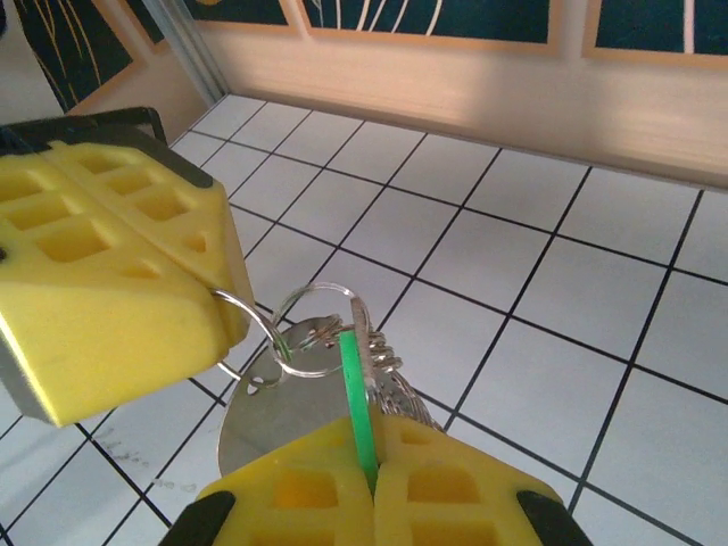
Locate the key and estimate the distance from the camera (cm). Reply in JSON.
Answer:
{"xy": [355, 381], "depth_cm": 7.2}

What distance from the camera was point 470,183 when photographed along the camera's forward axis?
0.50 metres

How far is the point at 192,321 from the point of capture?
0.254 ft

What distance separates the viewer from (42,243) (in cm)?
7.9

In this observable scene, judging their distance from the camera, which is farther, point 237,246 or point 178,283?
point 237,246

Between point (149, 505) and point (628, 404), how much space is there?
398 millimetres

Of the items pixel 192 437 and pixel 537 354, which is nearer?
pixel 537 354

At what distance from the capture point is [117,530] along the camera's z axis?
37.9cm

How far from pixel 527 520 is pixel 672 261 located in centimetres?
41.4

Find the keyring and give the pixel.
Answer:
[309,298]

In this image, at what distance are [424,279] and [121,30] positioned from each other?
1.994 ft

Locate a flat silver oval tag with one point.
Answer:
(256,415)

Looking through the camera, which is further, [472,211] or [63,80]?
[63,80]

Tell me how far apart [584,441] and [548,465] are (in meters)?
0.03

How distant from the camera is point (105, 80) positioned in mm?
673

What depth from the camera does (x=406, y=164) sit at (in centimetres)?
54.8

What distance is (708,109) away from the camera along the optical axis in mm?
388

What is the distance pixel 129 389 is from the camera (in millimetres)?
81

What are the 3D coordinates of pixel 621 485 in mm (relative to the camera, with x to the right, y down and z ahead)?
(176, 141, 303)

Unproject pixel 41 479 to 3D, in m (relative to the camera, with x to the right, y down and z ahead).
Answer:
(-0.311, 0.194, 0.429)
